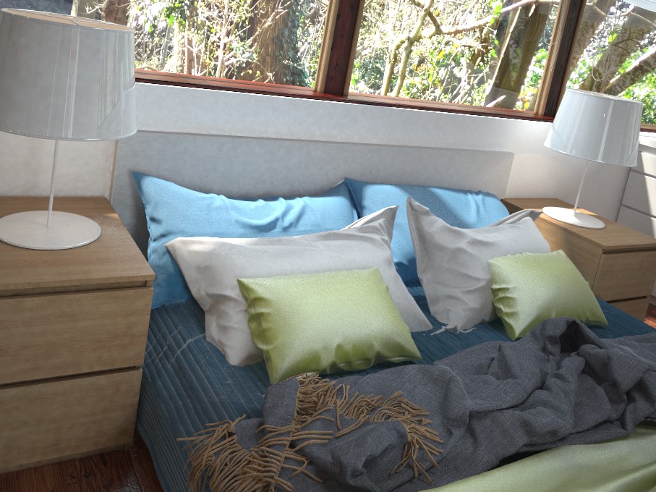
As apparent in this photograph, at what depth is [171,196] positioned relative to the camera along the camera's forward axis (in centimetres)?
202

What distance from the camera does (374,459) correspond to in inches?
56.1

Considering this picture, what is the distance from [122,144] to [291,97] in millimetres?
660

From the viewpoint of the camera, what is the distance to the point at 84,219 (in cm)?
188

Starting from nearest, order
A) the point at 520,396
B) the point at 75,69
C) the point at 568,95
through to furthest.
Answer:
the point at 75,69, the point at 520,396, the point at 568,95

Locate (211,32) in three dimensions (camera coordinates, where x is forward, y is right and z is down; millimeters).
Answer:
(2228, -430, -777)

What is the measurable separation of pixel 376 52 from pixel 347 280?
1.19m

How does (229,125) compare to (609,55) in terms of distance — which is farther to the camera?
(609,55)

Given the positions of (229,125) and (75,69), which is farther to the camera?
(229,125)

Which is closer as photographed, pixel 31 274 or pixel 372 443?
pixel 372 443

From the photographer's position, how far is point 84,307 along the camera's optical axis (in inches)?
62.3

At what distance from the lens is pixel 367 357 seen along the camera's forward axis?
178 cm

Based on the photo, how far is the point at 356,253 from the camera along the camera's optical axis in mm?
2049

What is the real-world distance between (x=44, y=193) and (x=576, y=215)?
2274 mm

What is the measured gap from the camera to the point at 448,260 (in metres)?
2.25

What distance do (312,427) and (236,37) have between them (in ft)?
4.79

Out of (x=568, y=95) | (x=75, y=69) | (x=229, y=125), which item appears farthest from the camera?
(x=568, y=95)

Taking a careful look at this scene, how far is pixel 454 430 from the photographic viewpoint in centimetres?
148

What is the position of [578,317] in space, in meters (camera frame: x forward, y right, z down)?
(2.27, 0.87, 0.24)

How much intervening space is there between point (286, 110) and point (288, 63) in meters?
0.22

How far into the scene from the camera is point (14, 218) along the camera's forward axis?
1.79 m

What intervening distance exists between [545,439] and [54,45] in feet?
4.77

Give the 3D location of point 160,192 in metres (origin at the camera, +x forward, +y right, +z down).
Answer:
(2.02, -0.54, -0.17)
